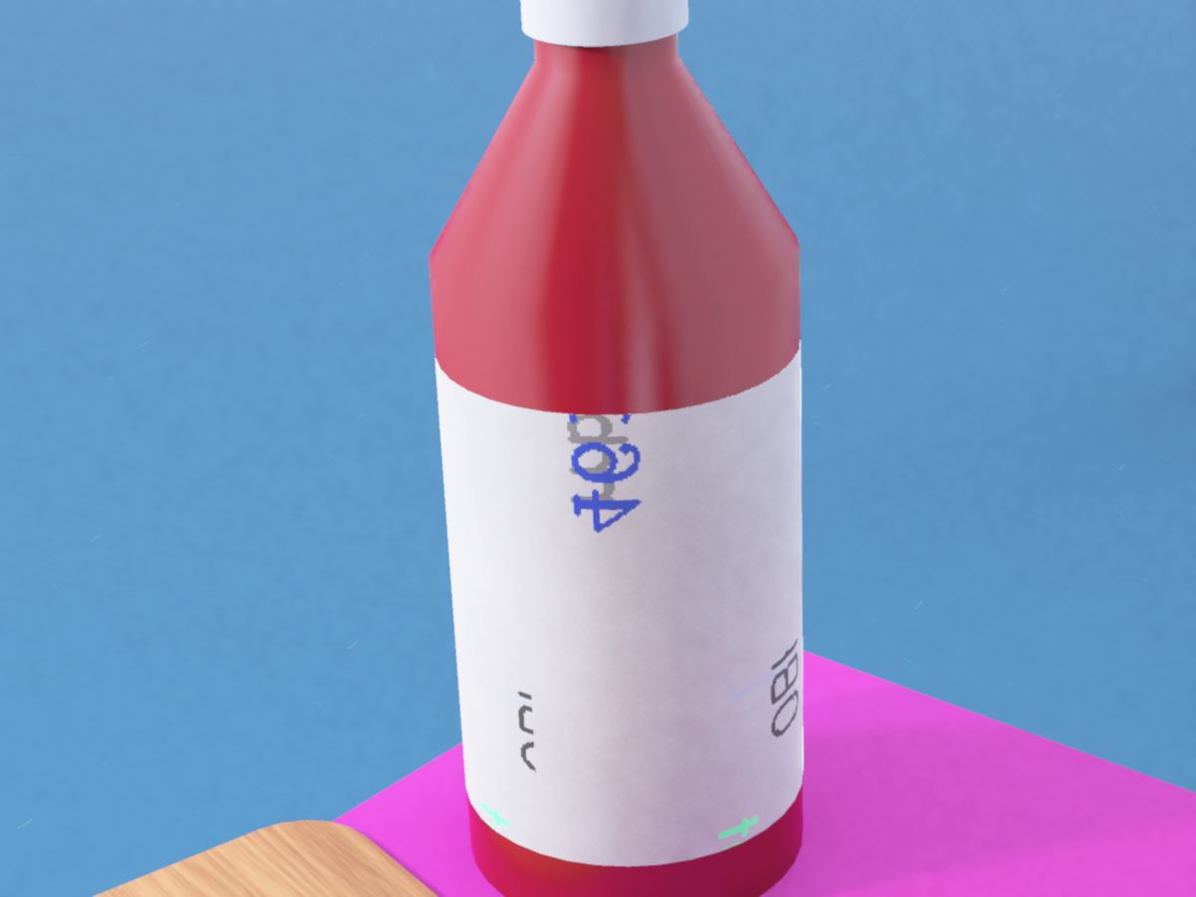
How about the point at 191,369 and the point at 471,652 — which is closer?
the point at 471,652

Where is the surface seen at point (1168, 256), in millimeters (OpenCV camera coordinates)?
(651, -219, 2804)

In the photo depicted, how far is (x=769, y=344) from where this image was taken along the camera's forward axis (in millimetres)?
447

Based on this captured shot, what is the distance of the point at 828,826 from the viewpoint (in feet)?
1.685

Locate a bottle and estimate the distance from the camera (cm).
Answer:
(623, 478), 44.3 cm

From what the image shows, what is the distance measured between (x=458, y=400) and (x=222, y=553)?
1.787 metres

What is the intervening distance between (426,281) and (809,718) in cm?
229.8

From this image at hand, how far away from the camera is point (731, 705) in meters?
0.469

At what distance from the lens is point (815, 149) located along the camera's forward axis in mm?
3218

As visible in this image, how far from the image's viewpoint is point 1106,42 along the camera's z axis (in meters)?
3.628

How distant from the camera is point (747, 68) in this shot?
3578 mm

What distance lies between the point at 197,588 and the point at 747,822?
1.712 m

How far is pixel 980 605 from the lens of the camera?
206.6cm

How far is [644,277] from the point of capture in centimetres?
43.1

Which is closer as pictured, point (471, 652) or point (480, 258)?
point (480, 258)

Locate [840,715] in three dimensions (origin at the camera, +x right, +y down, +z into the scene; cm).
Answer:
(5.5, 6.0, 55.5)

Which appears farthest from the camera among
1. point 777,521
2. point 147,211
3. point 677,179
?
point 147,211

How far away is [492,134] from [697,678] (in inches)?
114.73
